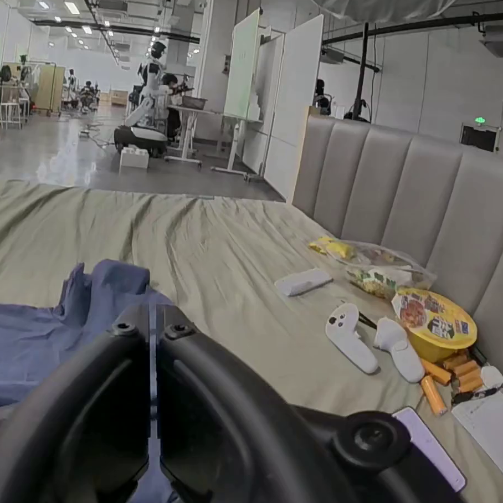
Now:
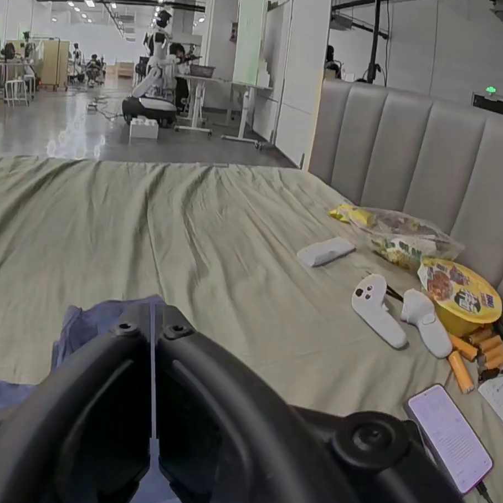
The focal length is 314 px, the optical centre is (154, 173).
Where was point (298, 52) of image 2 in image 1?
[288, 86]
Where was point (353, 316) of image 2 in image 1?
[326, 343]
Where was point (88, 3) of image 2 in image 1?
[85, 29]
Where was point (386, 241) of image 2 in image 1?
[362, 272]
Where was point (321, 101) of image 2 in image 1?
[306, 136]
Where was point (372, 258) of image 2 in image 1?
[348, 289]
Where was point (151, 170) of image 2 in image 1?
[138, 200]
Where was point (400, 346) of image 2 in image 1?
[371, 371]
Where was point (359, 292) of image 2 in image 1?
[332, 320]
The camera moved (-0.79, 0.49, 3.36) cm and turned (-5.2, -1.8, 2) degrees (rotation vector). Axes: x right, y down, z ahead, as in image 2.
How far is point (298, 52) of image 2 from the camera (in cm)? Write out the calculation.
Match in image 1: (288, 86)
Lens distortion: too large to triangulate
Estimated depth ≈ 280.8 cm
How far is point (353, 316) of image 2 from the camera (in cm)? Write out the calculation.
Match in image 1: (326, 343)
Lens distortion: too large to triangulate
Estimated depth ≈ 39.0 cm
